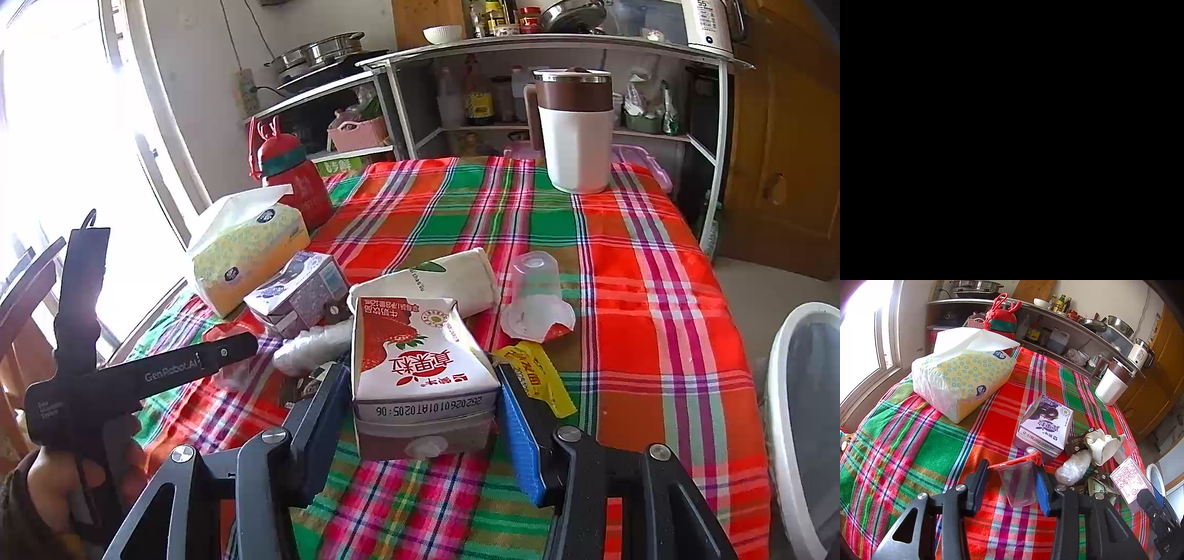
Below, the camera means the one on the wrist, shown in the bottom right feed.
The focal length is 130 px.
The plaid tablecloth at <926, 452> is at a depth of 11.8 centimeters.
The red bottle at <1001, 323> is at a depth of 18.4 centimeters.
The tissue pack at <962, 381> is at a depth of 13.0 centimeters.
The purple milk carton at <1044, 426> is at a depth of 13.4 centimeters.
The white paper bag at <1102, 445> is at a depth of 13.5 centimeters.
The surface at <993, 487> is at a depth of 11.9 centimeters.
